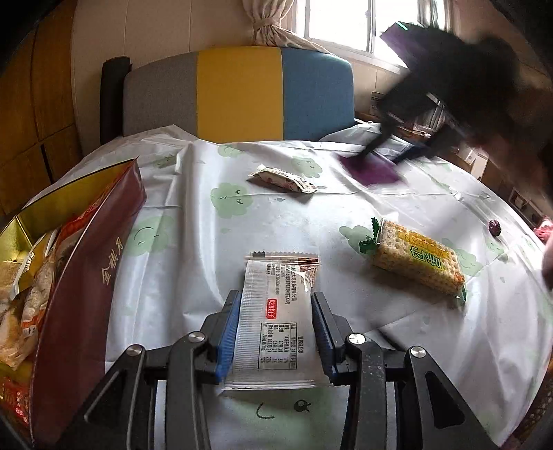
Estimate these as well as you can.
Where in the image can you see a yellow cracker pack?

(418, 260)

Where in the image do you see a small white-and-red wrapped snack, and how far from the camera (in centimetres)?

(282, 178), 23.3 centimetres

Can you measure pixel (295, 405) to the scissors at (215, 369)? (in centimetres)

Not in the image

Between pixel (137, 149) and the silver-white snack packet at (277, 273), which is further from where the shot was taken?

pixel (137, 149)

